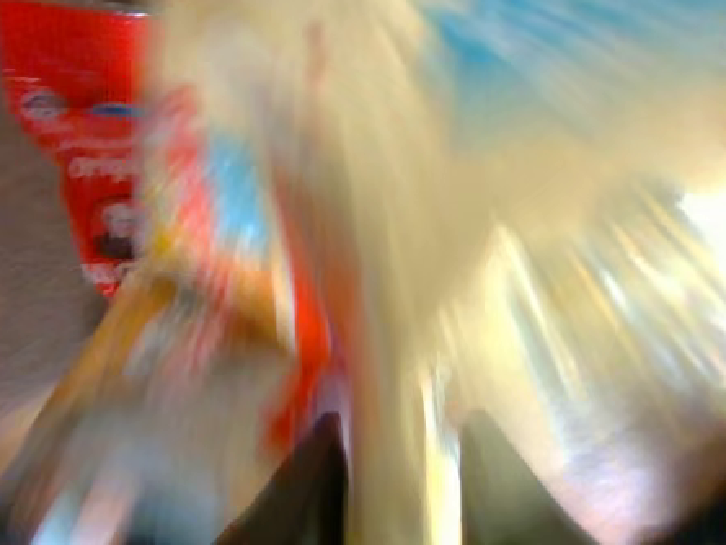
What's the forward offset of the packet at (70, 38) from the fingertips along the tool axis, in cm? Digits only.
10.5
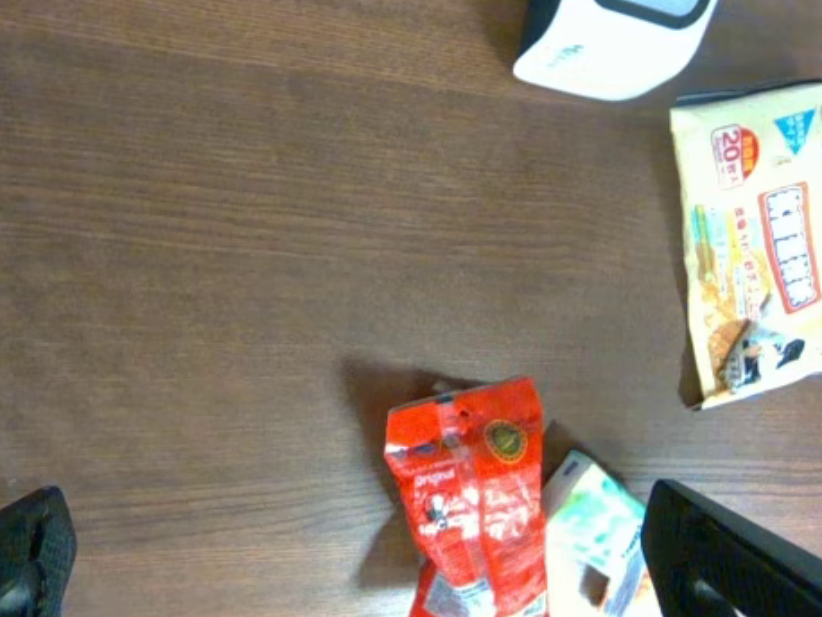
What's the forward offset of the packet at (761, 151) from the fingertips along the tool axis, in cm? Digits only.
32.8
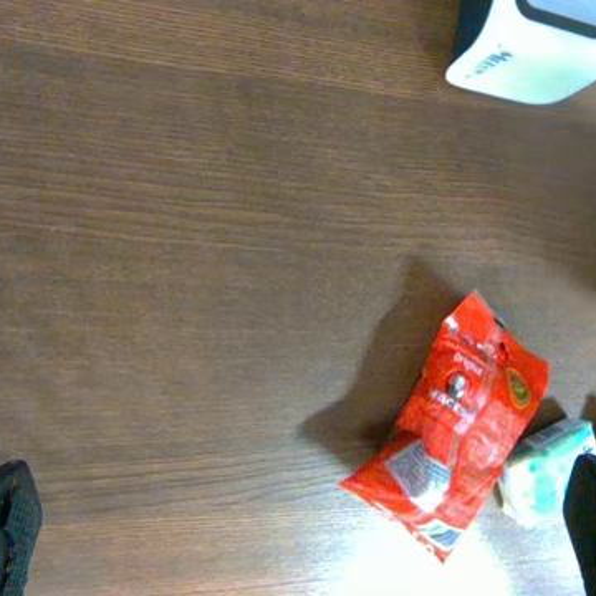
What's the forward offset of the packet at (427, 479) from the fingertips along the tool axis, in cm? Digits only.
18.4
